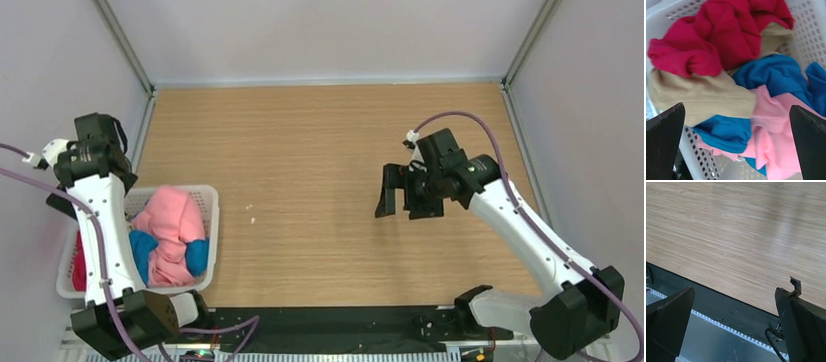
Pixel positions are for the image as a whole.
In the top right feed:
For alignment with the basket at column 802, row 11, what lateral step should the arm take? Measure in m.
Laterally, the basket at column 802, row 11 lies away from the gripper tips by 0.092 metres to the right.
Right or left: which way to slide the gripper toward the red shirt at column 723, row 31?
Compared with the jaws, the red shirt at column 723, row 31 is off to the left.
